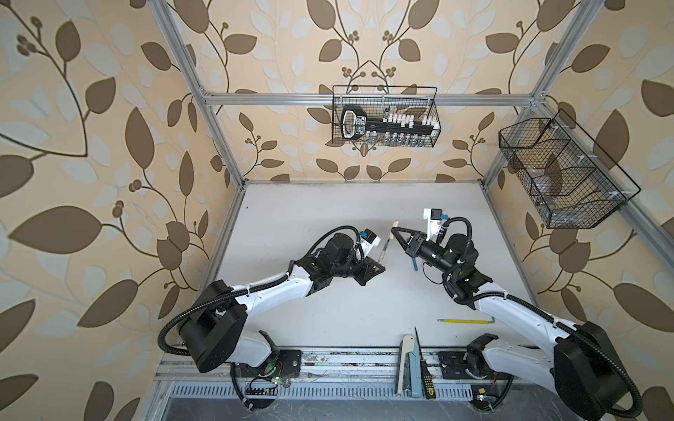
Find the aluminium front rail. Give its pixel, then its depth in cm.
(261, 376), 66.9 cm
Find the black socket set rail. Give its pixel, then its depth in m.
(395, 128), 0.835 m
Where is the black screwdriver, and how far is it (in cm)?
(429, 388), 69.0 cm
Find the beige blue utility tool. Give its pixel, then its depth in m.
(407, 351), 0.751 m
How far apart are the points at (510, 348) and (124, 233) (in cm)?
95.8
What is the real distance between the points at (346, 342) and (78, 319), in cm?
63.6
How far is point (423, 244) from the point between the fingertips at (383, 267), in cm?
15.7
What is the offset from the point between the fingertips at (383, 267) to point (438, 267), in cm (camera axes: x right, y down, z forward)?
12.9, -2.7, -11.7
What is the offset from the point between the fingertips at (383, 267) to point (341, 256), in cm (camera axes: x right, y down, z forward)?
-12.5, -6.1, -13.8
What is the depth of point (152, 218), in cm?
72.4
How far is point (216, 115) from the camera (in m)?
1.000
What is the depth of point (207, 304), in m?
0.419
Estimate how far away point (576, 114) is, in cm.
78.3
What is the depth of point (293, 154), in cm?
113.6
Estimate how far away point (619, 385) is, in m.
0.408
